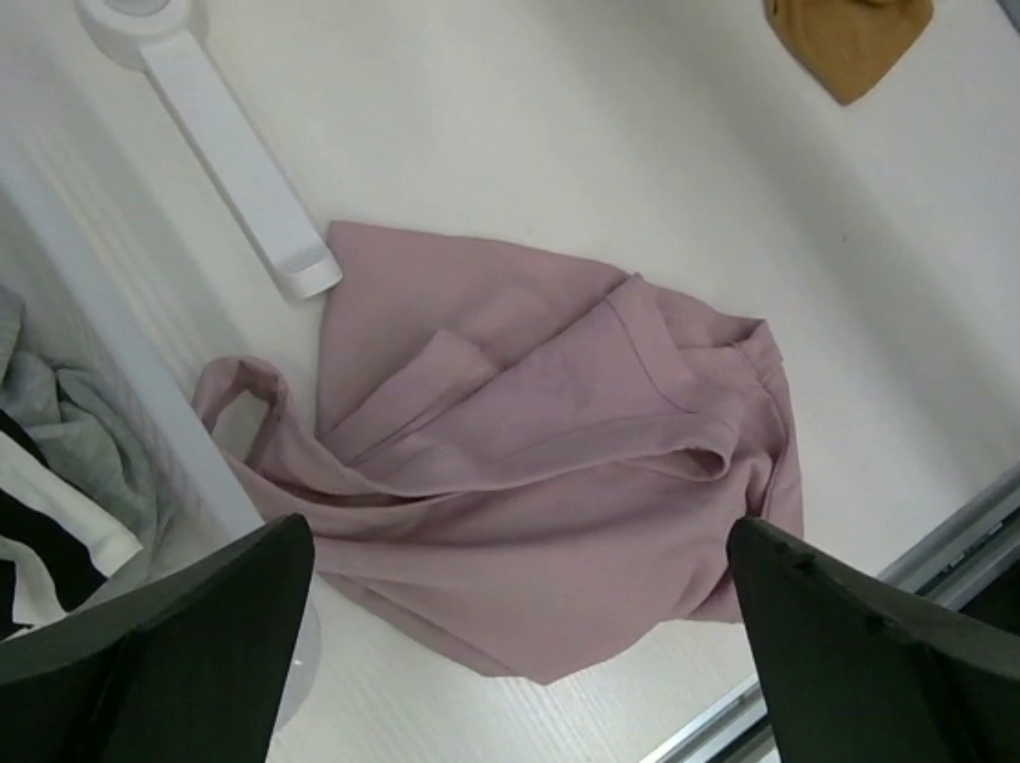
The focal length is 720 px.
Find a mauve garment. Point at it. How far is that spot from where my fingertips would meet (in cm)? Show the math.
Where the fingertips would meet: pixel (526, 538), depth ~ 14.9 cm
Mauve garment: pixel (542, 447), depth ~ 36.2 cm
Forward = object depth - fingertip depth = 36.2 - 14.9 = 21.3 cm
Right of the fingertips ~ 0.6 cm
Down from the fingertips ~ -1.9 cm
Distance = sqrt(forward**2 + right**2 + down**2) = sqrt(21.3**2 + 0.6**2 + (-1.9)**2) = 21.4 cm
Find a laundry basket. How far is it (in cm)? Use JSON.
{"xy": [10, 224], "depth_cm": 28.4}
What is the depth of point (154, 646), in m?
0.089
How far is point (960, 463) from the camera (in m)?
0.457
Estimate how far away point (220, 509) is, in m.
0.260
